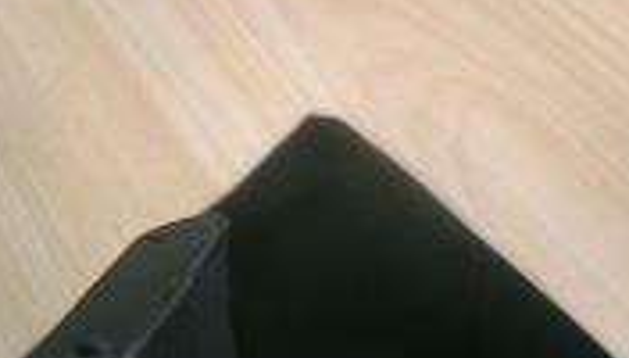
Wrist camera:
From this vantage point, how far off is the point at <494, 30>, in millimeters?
about 233 millimeters

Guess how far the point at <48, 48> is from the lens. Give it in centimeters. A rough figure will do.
about 25 centimeters

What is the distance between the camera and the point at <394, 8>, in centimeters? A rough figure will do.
about 24 centimeters

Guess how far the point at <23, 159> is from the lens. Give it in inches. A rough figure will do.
about 9 inches

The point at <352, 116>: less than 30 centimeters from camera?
yes

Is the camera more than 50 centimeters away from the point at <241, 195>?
no

